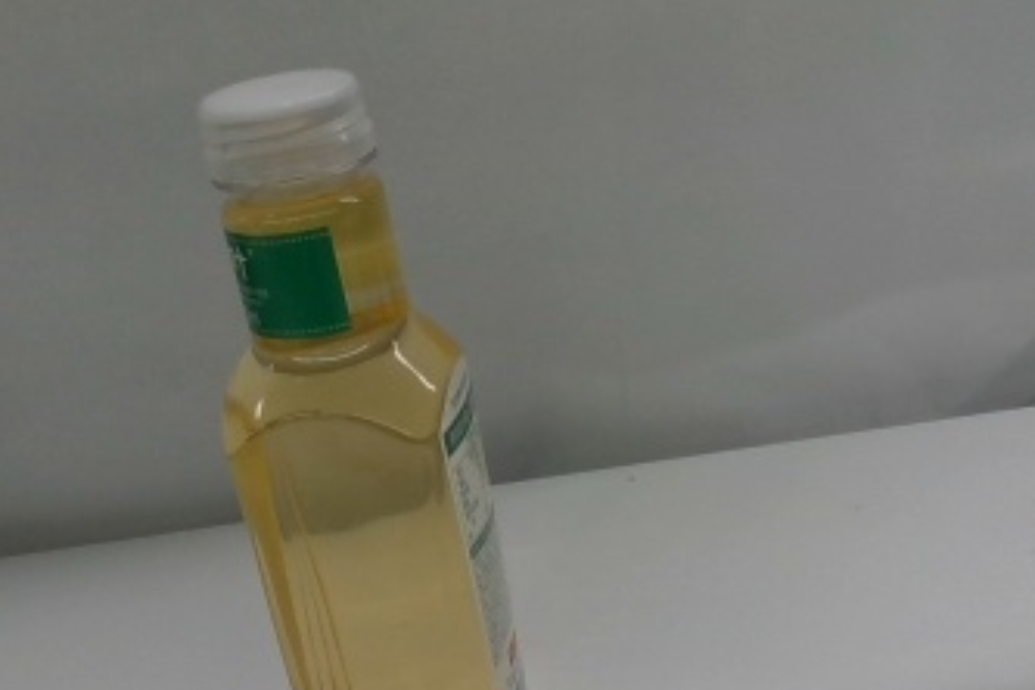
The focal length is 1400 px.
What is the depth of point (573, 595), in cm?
49.9
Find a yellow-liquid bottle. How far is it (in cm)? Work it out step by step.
Location: (349, 421)
Edges: (236, 471), (474, 425)
Size in pixels = √((474 − 236)² + (471 − 425)²) = 242 px
Physical size ≈ 6.0 cm
Distance = focal length × physical size ÷ size in pixels = 1400 × 6.0 ÷ 242 = 34.7 cm
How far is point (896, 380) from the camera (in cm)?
60.7
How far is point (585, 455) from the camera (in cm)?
60.9
